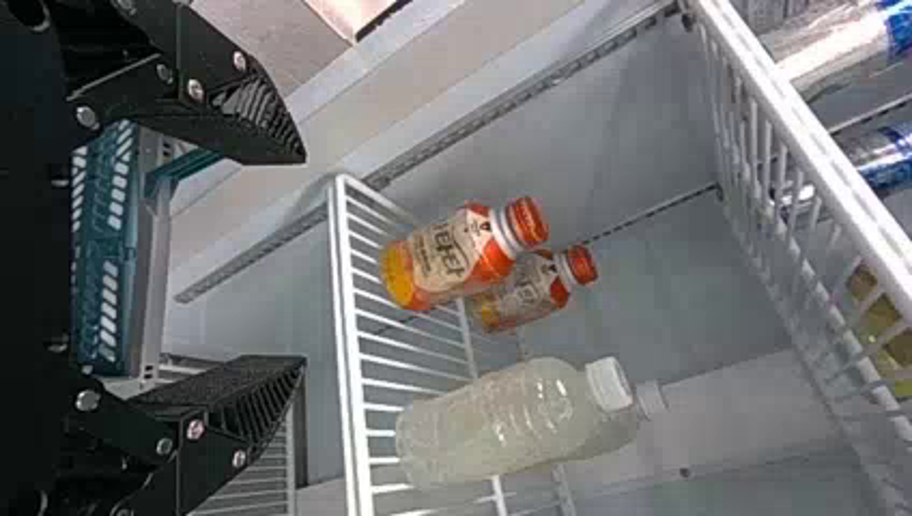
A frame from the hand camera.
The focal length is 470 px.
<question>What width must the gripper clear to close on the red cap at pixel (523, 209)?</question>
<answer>2.7 cm.</answer>
